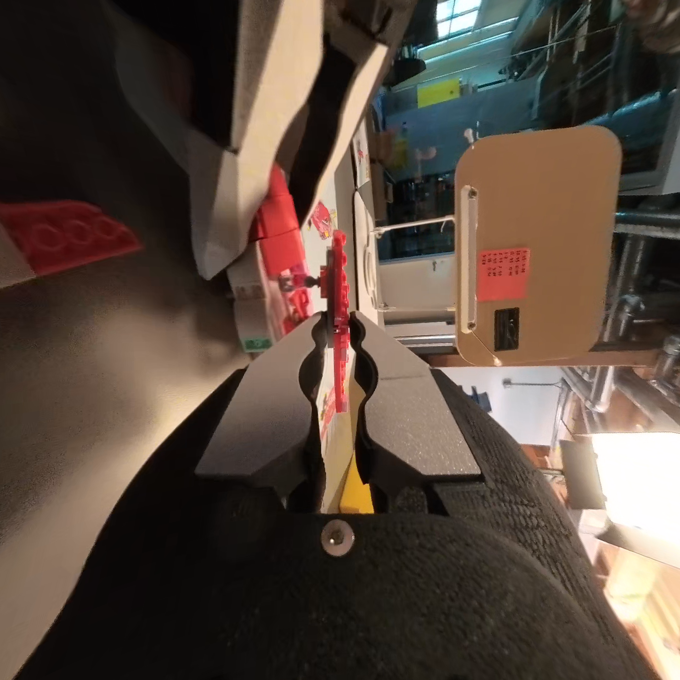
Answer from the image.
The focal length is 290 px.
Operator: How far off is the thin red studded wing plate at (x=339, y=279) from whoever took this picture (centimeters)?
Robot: roughly 12.6cm
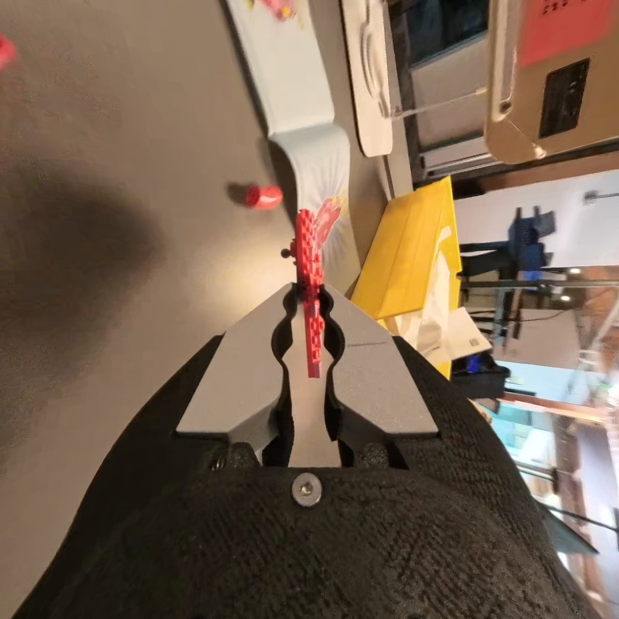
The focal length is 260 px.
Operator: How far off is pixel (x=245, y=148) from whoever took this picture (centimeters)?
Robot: roughly 19.5cm
